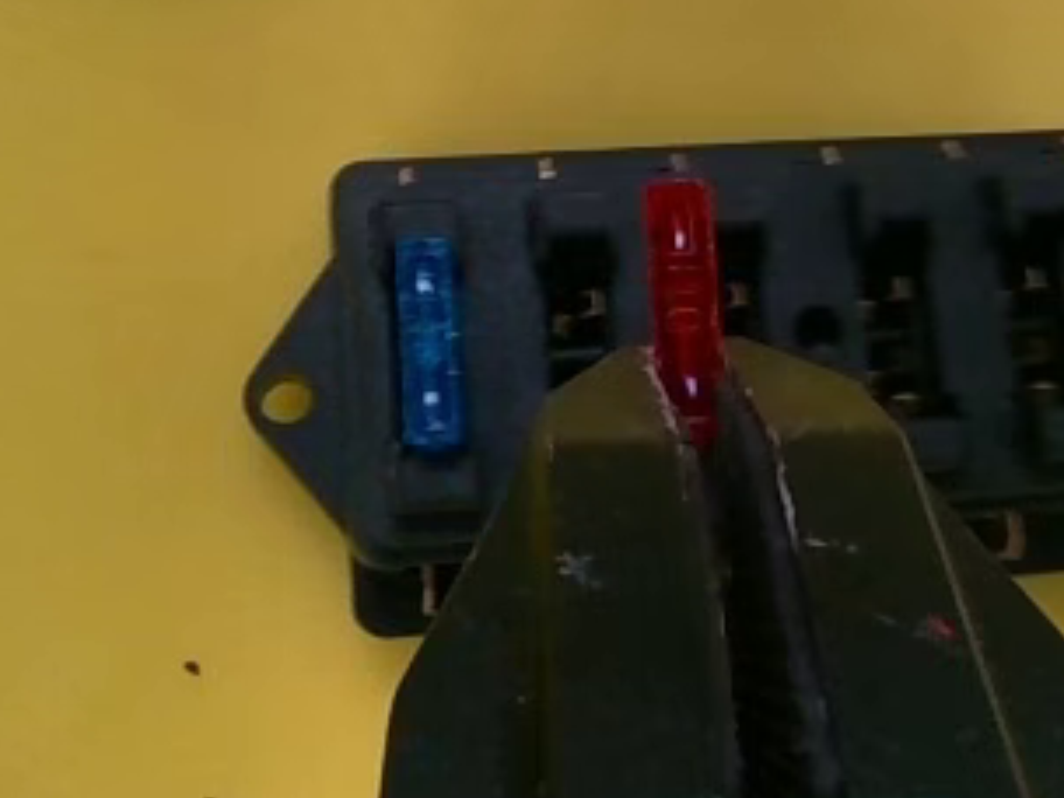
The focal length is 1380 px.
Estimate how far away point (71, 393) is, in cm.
14.7
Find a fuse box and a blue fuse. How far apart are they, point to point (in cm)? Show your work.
Fuse box: pixel (817, 236), depth ≈ 14.7 cm
Blue fuse: pixel (428, 341), depth ≈ 13.7 cm
Gap in the image plane ≈ 4.2 cm
Depth gap = 14.7 - 13.7 = 1.0 cm
Distance = sqrt(gap in the image plane^2 + depth gap^2) = sqrt(4.2^2 + 1.0^2) = 4.3 cm
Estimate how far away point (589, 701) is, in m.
0.061
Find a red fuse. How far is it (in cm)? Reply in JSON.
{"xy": [677, 246], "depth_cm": 9.8}
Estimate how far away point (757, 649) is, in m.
0.069
